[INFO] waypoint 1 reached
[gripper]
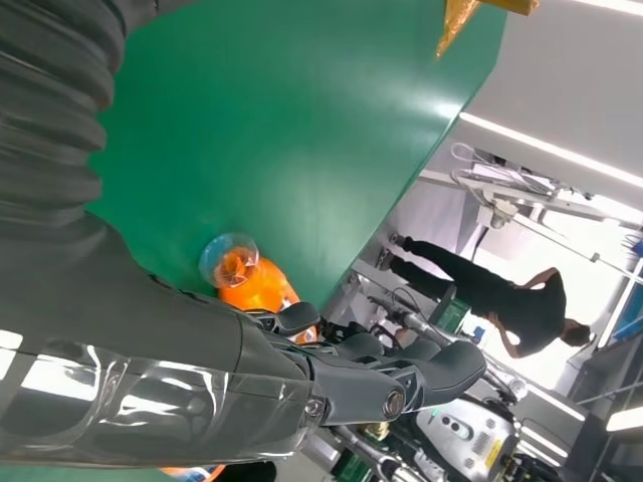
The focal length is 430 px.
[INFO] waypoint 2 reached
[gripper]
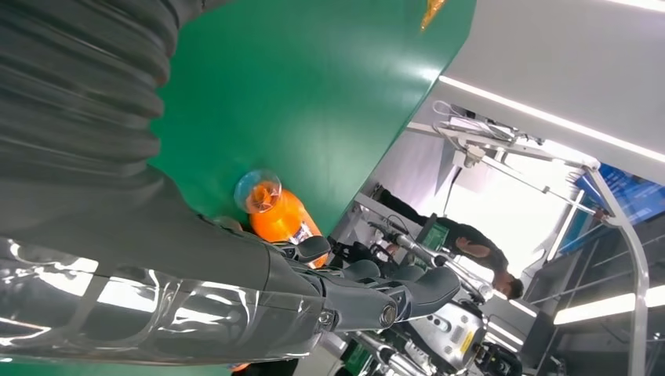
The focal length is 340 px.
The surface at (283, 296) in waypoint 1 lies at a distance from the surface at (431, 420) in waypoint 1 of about 109.0cm.
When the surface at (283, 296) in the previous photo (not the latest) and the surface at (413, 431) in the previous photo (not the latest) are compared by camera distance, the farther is the surface at (413, 431) in the previous photo (not the latest).
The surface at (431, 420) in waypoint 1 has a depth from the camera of 134.5cm.
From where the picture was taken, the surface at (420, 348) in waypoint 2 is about 130.2cm away.
